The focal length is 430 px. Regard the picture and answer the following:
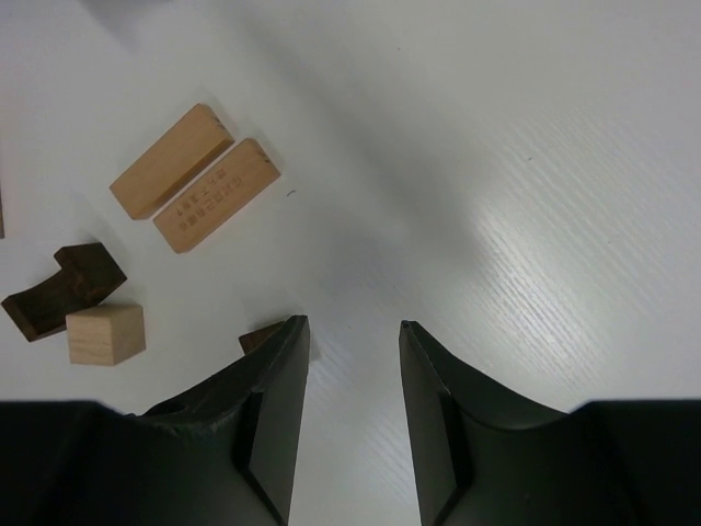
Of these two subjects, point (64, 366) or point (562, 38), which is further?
point (64, 366)

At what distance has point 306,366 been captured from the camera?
146mm

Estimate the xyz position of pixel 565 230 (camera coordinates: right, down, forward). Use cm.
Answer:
(10.8, -2.0, 22.3)

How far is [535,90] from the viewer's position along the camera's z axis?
21.6 cm

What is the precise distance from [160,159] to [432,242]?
0.16 metres

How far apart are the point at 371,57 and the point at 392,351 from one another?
0.527 feet

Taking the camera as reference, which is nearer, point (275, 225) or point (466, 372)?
point (466, 372)

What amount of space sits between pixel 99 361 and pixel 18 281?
0.10 metres

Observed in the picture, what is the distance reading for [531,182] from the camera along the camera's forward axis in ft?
0.73

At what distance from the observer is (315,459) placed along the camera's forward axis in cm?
26.5

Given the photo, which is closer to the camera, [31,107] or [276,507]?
[276,507]

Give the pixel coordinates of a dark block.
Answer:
(260, 335)

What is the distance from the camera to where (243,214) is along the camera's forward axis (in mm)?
251

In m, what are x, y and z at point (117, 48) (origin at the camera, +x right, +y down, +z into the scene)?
(-0.141, -0.128, 0.249)

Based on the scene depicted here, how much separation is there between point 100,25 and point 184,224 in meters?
0.13

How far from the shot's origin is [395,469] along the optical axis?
257mm

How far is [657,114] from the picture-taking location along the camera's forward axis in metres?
0.21

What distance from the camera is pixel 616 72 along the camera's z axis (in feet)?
0.69
